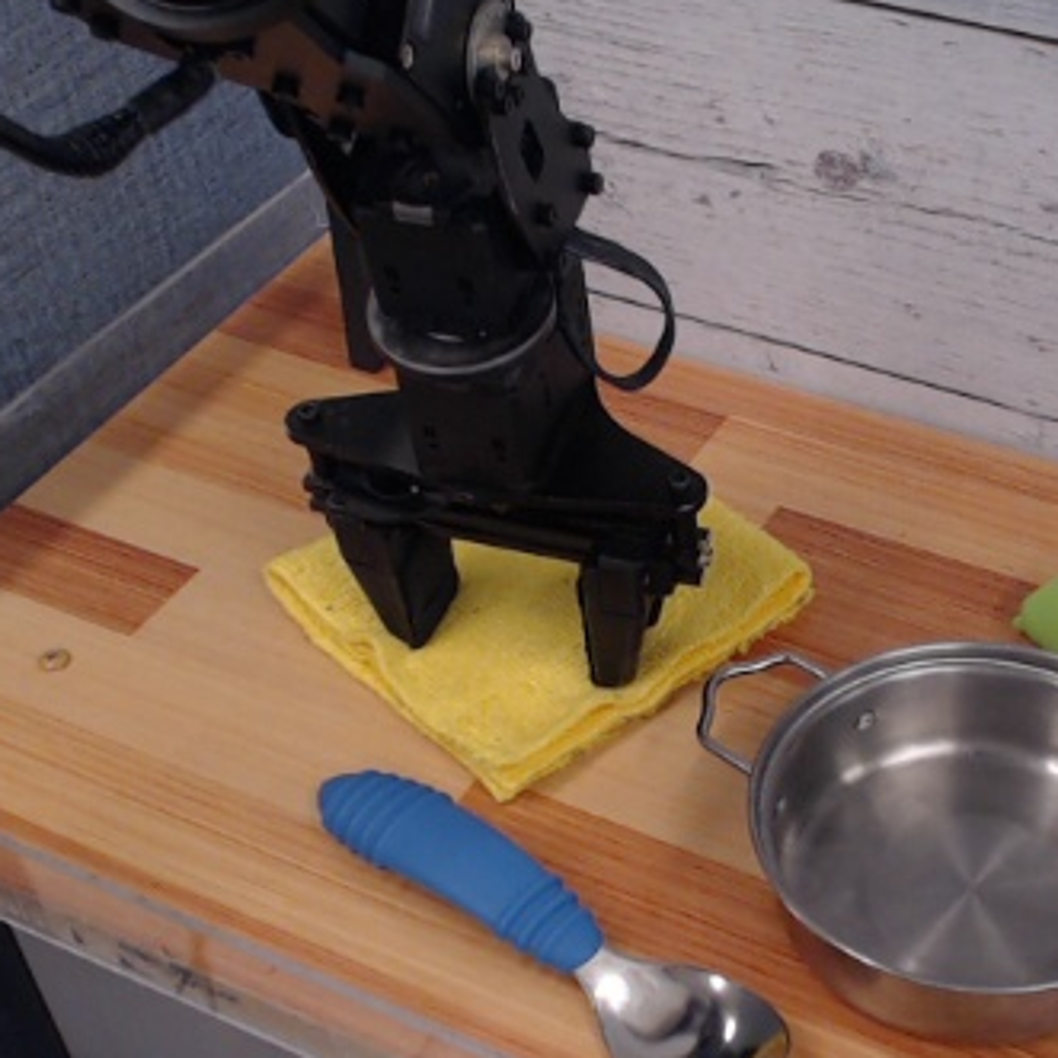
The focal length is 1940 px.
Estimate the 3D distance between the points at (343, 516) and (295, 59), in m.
0.154
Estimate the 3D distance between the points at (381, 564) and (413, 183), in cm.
11.4
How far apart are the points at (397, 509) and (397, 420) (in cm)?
2.3
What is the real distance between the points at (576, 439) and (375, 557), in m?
0.060
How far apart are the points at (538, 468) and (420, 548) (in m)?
0.058
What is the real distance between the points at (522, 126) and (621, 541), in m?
0.108
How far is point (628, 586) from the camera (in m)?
0.449
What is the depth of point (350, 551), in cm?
47.1
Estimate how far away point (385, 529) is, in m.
0.462
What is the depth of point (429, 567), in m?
0.494
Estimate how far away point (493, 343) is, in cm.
40.3
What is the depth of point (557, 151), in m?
0.391
